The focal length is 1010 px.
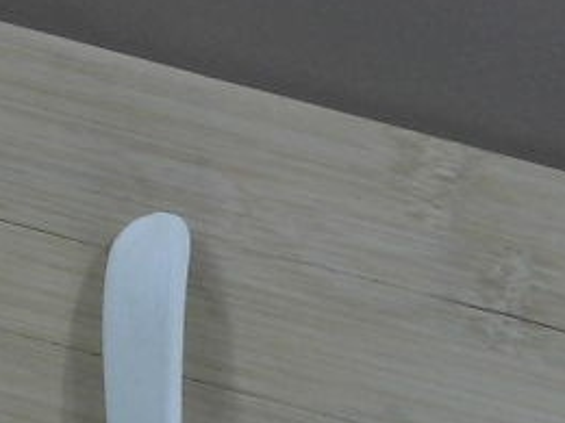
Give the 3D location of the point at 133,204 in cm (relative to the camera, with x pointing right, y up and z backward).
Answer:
(-3.2, 0.1, -21.7)

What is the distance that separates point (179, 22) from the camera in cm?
23.2

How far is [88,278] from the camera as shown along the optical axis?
215mm

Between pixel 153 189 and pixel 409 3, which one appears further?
pixel 409 3

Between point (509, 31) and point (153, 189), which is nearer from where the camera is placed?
point (153, 189)

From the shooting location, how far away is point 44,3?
227 millimetres

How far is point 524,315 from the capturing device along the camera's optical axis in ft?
0.757

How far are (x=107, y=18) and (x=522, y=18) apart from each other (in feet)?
0.318

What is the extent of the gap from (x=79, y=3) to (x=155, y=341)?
8.0 centimetres

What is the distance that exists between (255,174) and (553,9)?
8.3 centimetres

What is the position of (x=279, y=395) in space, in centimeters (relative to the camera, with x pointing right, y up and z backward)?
(-0.1, -4.0, -22.1)

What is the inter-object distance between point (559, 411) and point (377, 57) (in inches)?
3.51

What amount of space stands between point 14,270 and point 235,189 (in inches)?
2.01

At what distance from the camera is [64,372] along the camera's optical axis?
0.702 feet

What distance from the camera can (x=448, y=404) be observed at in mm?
227

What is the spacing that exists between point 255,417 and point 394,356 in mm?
33

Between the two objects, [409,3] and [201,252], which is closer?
[201,252]

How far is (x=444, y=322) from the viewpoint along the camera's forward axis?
8.97 inches

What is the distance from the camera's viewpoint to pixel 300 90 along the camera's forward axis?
9.30 inches

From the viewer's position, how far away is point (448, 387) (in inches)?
8.96

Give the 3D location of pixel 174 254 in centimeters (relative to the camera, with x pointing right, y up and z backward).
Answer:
(-2.2, -0.9, -21.0)
